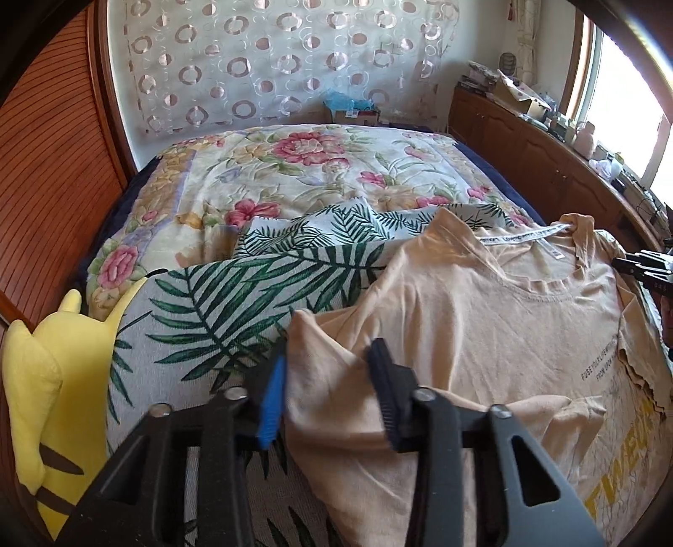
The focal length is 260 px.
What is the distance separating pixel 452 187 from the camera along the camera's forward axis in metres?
0.744

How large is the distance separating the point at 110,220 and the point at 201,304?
67.9cm

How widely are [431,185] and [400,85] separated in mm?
1215

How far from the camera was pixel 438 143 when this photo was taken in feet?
3.296

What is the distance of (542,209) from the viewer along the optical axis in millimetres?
1032

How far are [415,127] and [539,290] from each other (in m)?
1.853

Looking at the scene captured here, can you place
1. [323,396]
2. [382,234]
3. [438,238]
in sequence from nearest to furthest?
[323,396]
[438,238]
[382,234]

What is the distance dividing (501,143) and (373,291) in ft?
5.685

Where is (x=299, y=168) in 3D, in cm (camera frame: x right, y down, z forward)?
(-9.3, -35.3, 74.1)

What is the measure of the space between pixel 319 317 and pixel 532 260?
18.5 cm

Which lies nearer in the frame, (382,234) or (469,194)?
(382,234)

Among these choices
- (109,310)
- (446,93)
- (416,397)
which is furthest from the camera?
(446,93)

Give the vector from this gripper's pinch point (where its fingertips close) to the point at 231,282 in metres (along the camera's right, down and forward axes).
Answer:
(-0.058, -0.035, 0.016)

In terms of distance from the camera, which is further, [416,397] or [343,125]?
[343,125]

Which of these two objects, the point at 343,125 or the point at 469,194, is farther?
the point at 343,125

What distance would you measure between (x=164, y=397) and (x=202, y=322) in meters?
0.047

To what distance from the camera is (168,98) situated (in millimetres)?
1097

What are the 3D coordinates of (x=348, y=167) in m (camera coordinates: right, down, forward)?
(0.059, -0.362, 0.758)

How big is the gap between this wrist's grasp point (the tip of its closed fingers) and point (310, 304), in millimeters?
28

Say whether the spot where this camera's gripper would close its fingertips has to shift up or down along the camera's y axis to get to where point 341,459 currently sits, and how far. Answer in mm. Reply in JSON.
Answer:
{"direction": "down", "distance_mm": 37}

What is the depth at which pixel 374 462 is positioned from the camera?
8.6 cm

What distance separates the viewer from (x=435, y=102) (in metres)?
1.458

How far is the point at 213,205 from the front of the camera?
0.600m

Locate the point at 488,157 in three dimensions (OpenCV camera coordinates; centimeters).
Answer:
(105.3, -83.7, 134.2)

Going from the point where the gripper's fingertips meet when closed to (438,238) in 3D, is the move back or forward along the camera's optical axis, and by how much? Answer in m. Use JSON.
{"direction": "forward", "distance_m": 0.028}

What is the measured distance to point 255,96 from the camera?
4.186 feet

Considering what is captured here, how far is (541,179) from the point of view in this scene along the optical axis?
987mm
